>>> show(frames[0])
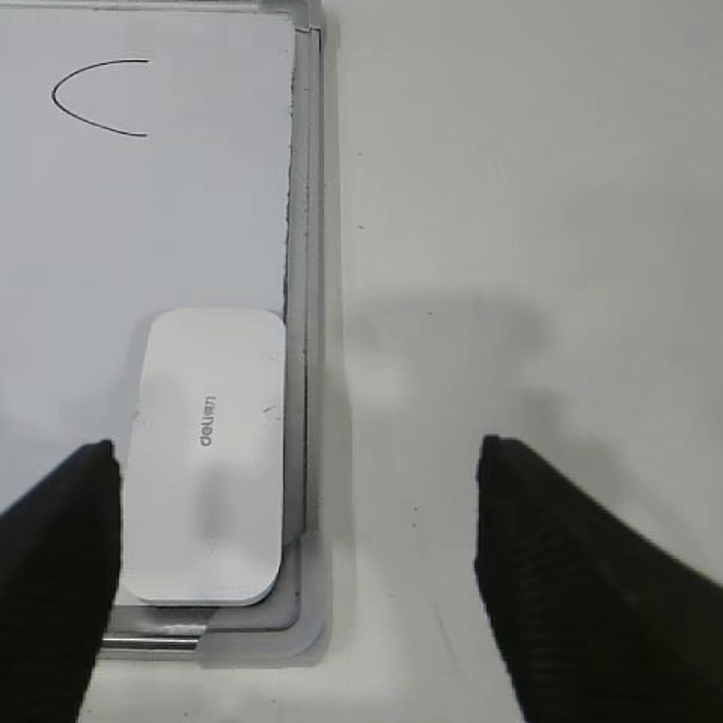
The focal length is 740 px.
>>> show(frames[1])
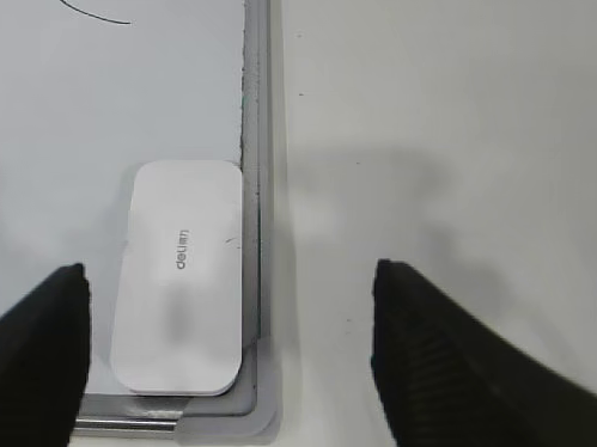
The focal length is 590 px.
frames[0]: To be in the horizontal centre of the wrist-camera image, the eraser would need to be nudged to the right.
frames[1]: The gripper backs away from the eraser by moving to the right.
